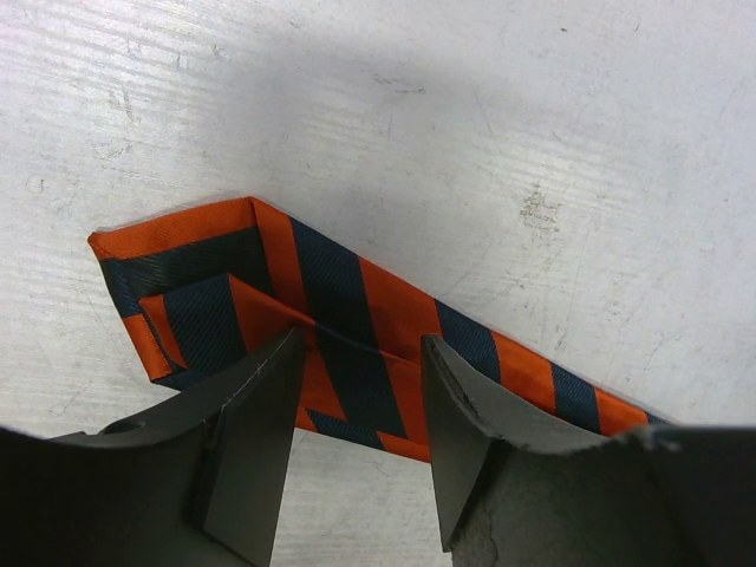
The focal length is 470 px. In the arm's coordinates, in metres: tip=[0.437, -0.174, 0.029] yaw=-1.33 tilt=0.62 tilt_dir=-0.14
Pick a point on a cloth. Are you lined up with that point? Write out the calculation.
Cloth: at (360, 354)
Where the gripper would land if lowered vertically: (352, 327)
Gap right in the picture ~ 0.002 m
Gap up in the picture ~ -0.011 m
Picture right, in the arm's axes = (cos(yaw), sin(yaw)) = (cos(-1.33), sin(-1.33)) = (0.238, -0.971)
Picture up, in the arm's axes = (-sin(yaw), cos(yaw)) = (0.971, 0.238)
Move = gap right * picture right + gap up * picture up = 0.002 * (0.238, -0.971) + (-0.011) * (0.971, 0.238) = (-0.010, -0.005) m
New position = tip + move = (0.437, -0.174) + (-0.010, -0.005) = (0.427, -0.179) m
Length of the move = sqrt((-0.010)**2 + (-0.005)**2) = 0.011 m
Lined up (within 0.02 m)? 0.011 < 0.02, so yes
